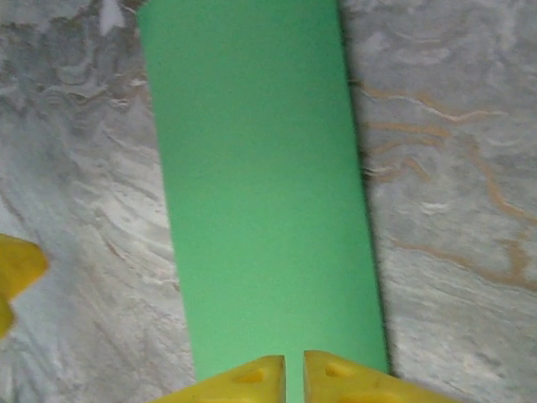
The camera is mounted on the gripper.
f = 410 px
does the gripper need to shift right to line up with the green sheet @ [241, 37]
No

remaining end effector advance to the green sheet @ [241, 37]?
75 mm

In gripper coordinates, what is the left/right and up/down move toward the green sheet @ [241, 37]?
17 mm to the left, then 68 mm up

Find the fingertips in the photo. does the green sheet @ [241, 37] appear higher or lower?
Higher

